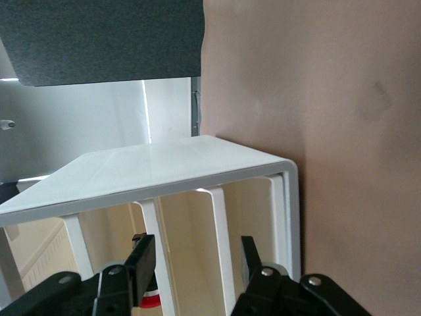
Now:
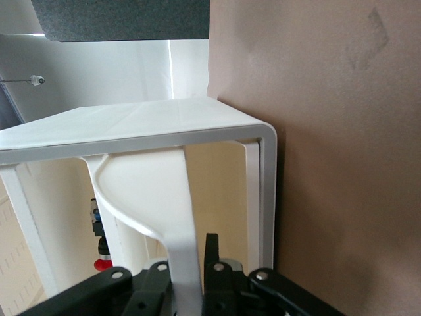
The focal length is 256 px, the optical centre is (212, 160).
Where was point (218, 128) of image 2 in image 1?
[251, 167]
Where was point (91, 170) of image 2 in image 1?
[146, 213]
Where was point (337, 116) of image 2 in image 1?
[354, 153]
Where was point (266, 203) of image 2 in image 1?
[292, 227]
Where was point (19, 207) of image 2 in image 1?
[79, 252]
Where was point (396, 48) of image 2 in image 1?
[398, 109]
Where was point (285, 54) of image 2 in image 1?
[297, 105]
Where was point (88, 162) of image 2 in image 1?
[142, 205]
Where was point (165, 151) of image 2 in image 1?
[208, 189]
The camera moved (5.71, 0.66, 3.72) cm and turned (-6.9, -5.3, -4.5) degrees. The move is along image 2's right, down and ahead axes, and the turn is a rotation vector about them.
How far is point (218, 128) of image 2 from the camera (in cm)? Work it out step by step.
Match in image 1: (251, 167)
Lens distortion: small
With the camera's turn undone = (251, 167) rotated by (6.9, 5.3, 4.5) degrees = (276, 140)
Parallax in x = 276 - 218 = 58 px
Pixels from centre = 276 - 212 = 64 px
Depth = (focal length * move right - pixels from centre * move ahead) / parallax = (256 * 5.71 - 64 * 3.72) / 58 = (1461.76 - 238.08) / 58 = 1223.68 / 58 = 21.1 cm
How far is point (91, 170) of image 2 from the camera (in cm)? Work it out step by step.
Match in image 1: (146, 213)
Lens distortion: small
With the camera's turn undone = (146, 213) rotated by (6.9, 5.3, 4.5) degrees = (169, 177)
Parallax in x = 169 - 91 = 78 px
Pixels from centre = 169 - 212 = -43 px
Depth = (focal length * move right - pixels from centre * move ahead) / parallax = (256 * 5.71 - (-43) * 3.72) / 78 = (1461.76 - (-159.96)) / 78 = 1621.72 / 78 = 20.8 cm
